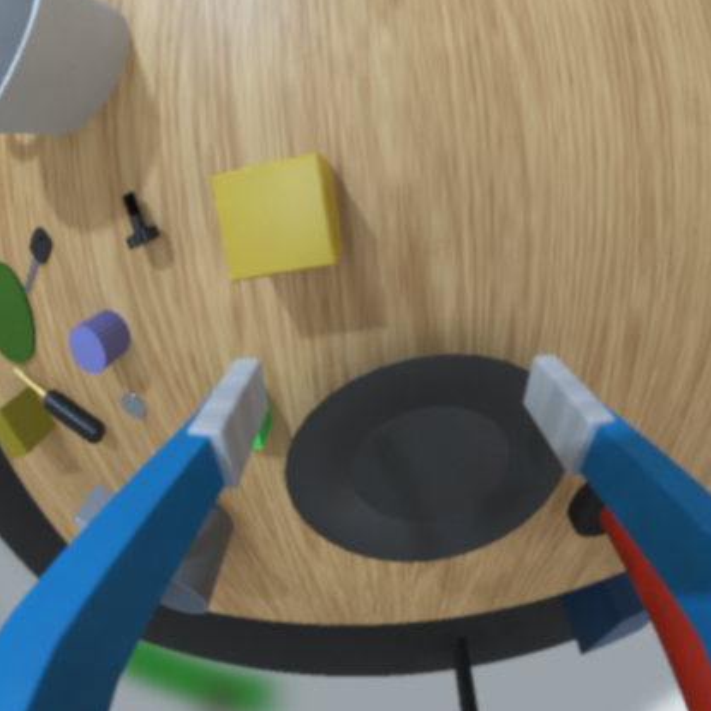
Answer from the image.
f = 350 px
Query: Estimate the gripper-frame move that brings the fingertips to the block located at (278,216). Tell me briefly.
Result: About 4.3 centimeters to the left, 4.6 centimeters up and 4.4 centimeters forward.
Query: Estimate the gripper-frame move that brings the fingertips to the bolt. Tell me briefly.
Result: About 13.0 centimeters to the left, 4.8 centimeters up and 7.5 centimeters forward.
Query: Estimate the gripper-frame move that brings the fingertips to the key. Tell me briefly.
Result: About 23.5 centimeters to the left, 4.2 centimeters up and 8.5 centimeters forward.
